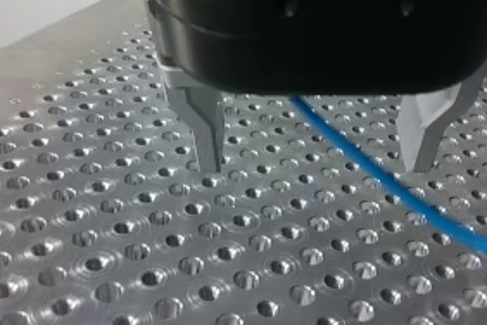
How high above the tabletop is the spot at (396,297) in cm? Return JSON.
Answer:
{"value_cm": 0.0}
